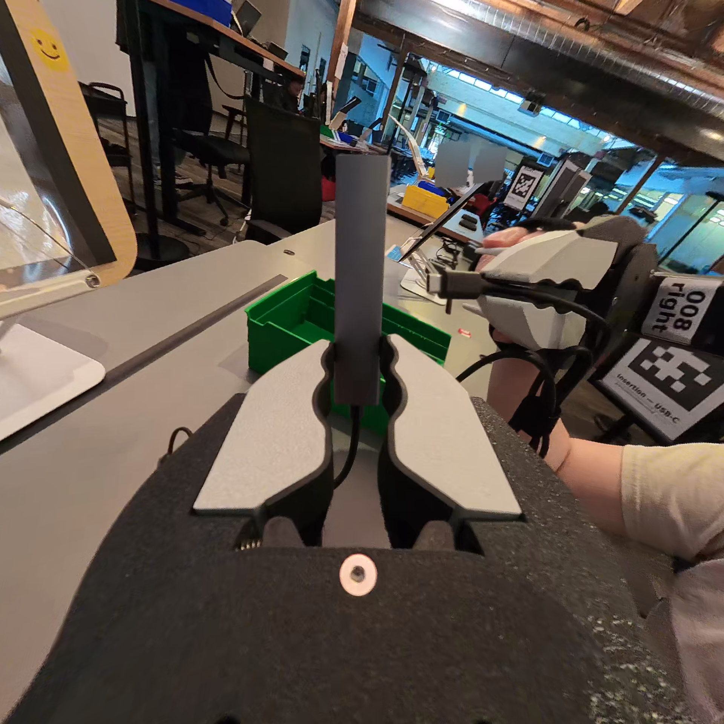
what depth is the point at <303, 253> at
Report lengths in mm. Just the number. 951
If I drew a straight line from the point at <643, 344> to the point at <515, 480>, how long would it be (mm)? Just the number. 912
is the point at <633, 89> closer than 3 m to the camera No
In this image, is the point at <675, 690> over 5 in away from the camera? Yes
